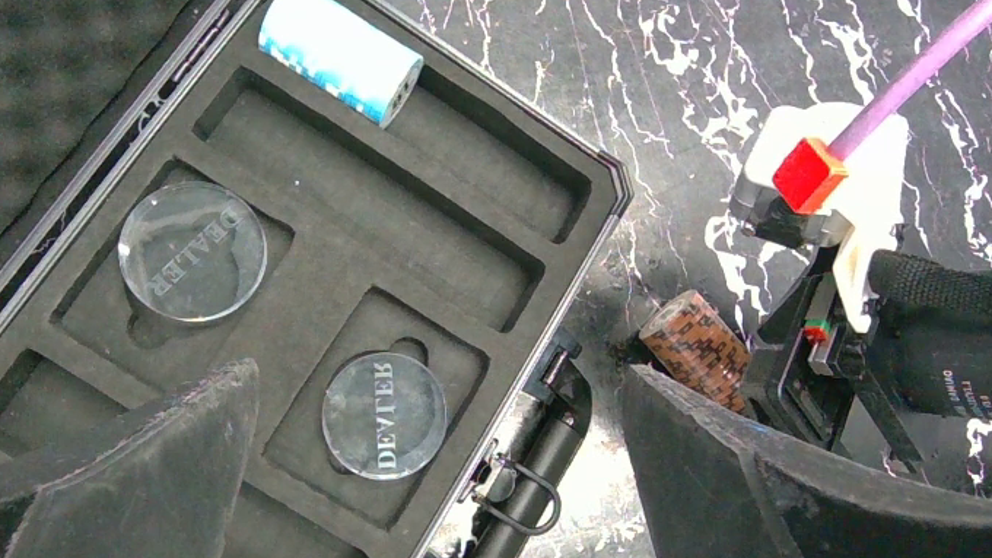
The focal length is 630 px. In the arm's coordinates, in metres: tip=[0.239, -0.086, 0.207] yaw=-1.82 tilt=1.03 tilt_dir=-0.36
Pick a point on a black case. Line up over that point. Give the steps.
Black case: at (438, 219)
Spot straight below the gripper: (381, 382)
Error right in the picture ≈ 0.028 m
Error up in the picture ≈ 0.080 m
Picture right, in the arm's axes = (cos(yaw), sin(yaw)) = (cos(-1.82), sin(-1.82)) = (-0.247, -0.969)
Picture up, in the arm's axes = (-sin(yaw), cos(yaw)) = (0.969, -0.247)
Move = error right · picture right + error up · picture up = 0.028 · (-0.247, -0.969) + 0.080 · (0.969, -0.247) = (0.071, -0.047) m
New position = tip + move = (0.239, -0.086) + (0.071, -0.047) = (0.310, -0.133) m
Distance to move = √(0.071² + (-0.047)²) = 0.085 m
Lined up before moving (within 0.02 m)? 0.085 ≥ 0.02, so no
